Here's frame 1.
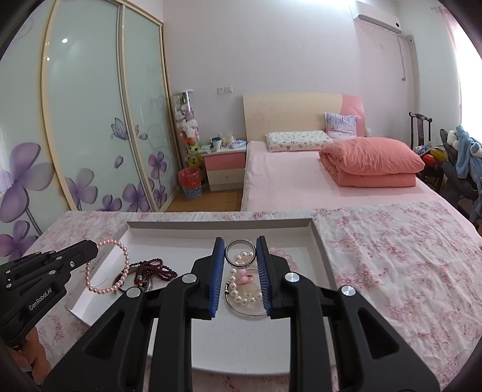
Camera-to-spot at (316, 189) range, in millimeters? 1023 mm
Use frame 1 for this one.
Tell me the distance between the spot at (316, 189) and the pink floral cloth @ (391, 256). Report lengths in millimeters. 862 mm
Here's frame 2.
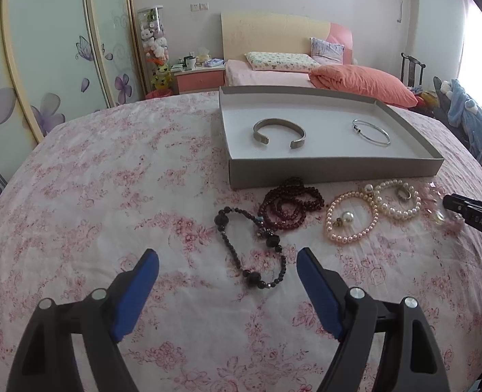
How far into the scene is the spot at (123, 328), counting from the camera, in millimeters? 59 mm
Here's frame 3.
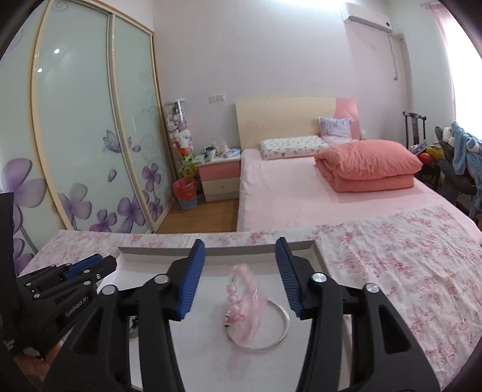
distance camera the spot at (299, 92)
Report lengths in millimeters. 1824 mm
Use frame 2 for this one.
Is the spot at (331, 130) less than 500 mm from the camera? Yes
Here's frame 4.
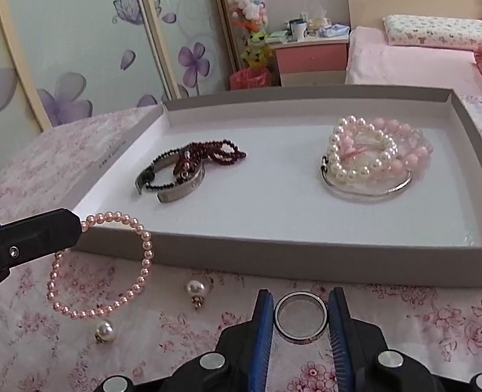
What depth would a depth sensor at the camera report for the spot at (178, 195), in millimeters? 262 mm
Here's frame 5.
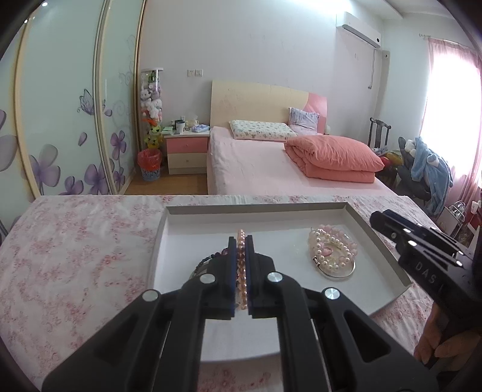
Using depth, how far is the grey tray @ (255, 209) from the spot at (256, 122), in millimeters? 1866 mm
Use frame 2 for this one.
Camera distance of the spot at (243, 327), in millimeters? 113 mm
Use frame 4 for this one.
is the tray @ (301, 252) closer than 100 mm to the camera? No
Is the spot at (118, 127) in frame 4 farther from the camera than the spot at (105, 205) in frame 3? No
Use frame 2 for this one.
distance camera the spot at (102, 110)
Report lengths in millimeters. 370 mm
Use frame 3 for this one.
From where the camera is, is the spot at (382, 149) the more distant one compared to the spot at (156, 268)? Yes
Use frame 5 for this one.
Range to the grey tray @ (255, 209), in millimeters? 286 mm
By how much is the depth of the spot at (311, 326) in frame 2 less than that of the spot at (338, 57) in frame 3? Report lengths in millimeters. 1441 mm
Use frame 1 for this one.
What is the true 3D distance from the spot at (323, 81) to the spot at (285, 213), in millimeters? 2140 mm
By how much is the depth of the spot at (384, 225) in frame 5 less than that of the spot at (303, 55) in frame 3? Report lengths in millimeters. 1473 mm
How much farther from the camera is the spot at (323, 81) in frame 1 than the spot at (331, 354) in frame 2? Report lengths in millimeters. 1617 mm
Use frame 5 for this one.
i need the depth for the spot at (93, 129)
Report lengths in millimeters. 976 mm
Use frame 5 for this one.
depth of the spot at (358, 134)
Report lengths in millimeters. 2446 mm
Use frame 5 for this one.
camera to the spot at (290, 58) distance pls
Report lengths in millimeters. 1711 mm
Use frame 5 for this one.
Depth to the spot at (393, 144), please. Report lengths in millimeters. 1979 mm
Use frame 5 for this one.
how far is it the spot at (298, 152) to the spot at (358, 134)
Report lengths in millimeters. 1960 mm
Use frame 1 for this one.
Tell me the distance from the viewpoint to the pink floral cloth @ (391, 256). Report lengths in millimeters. 199 mm
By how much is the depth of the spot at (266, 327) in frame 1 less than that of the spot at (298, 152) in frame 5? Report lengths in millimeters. 1189 mm
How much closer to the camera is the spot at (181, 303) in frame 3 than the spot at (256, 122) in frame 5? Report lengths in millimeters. 1874 mm
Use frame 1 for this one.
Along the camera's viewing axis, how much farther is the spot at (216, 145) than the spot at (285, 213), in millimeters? 1606 mm
